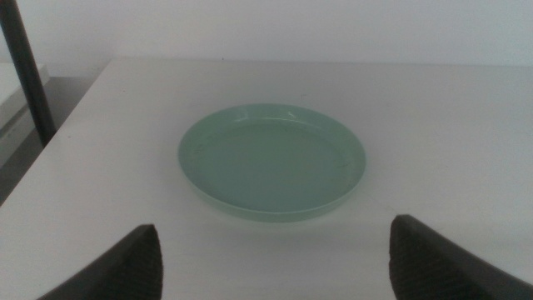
The gripper's remaining advance to be level with the dark post is 10.6 inches.
The lateral move that lines the hand up with the dark post is 9.3 inches to the left.
In the wrist view, the vertical jog that puts the tool tip in line with the dark post is 0.3 inches up.
